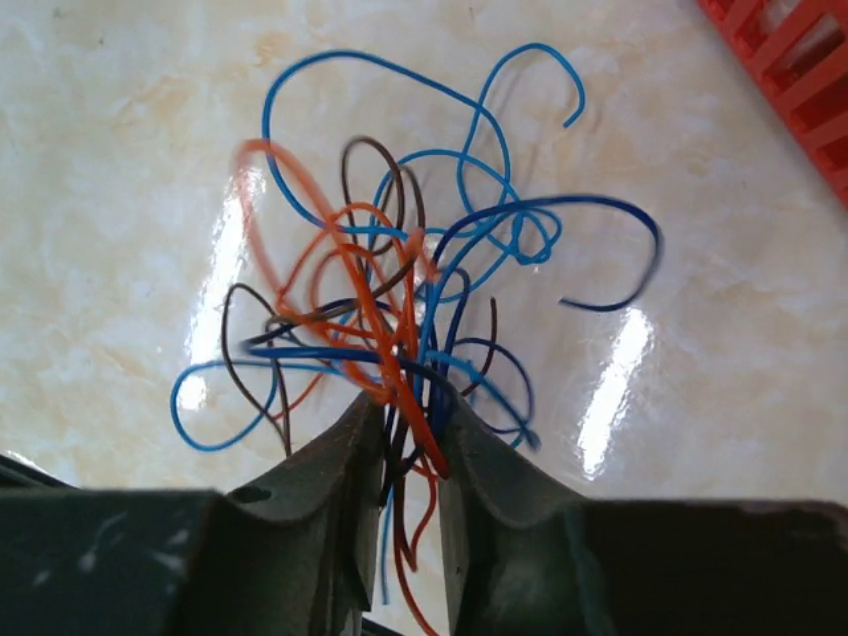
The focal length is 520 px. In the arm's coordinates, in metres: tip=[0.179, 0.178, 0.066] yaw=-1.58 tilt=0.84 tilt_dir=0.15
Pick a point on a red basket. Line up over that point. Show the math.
Red basket: at (790, 45)
Where the gripper would land: (434, 369)
Gap right in the image: about 0.101 m
Gap up in the image: about 0.096 m
Image right, in the arm's axes = (cos(yaw), sin(yaw)) = (cos(-1.58), sin(-1.58)) = (-0.009, -1.000)
Image up, in the arm's axes = (-sin(yaw), cos(yaw)) = (1.000, -0.009)
Move = gap right * image right + gap up * image up = 0.101 * (-0.009, -1.000) + 0.096 * (1.000, -0.009) = (0.095, -0.102) m
New position = tip + move = (0.179, 0.178) + (0.095, -0.102) = (0.274, 0.076) m
Length of the move = sqrt(0.095^2 + (-0.102)^2) = 0.139 m
Lined up to begin with (within 0.02 m)? 0.139 >= 0.02, so no
